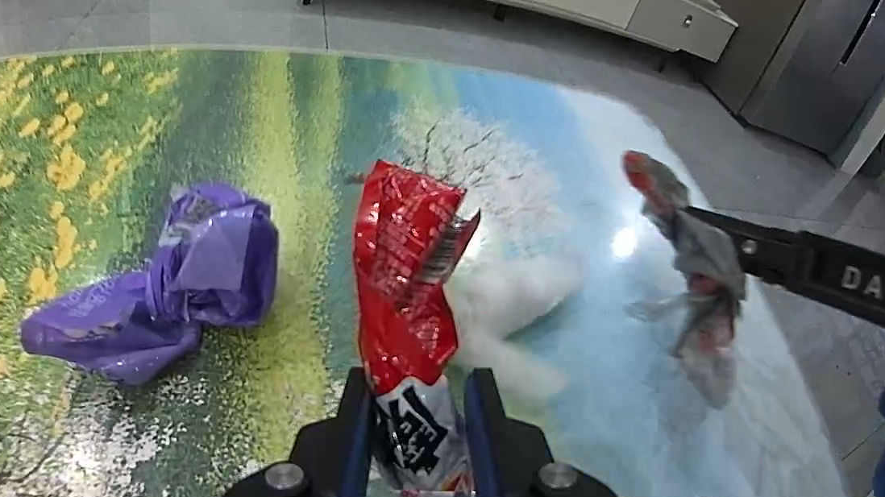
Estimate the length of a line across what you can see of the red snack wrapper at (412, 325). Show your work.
Actual size: about 7.7 cm
Edges: (406, 489), (418, 173)
Size in pixels = sqrt((418 - 406)^2 + (489 - 173)^2) = 316 px
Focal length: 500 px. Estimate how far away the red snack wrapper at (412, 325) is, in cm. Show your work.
Depth = focal length * actual size / size in pixels = 500 * 7.7 / 316 = 12.2 cm
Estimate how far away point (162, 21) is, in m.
1.22
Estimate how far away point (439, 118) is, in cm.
29.5
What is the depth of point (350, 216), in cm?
22.5
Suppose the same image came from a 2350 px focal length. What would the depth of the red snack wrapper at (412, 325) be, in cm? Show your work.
Depth = focal length * actual size / size in pixels = 2350 * 7.7 / 316 = 57.3 cm
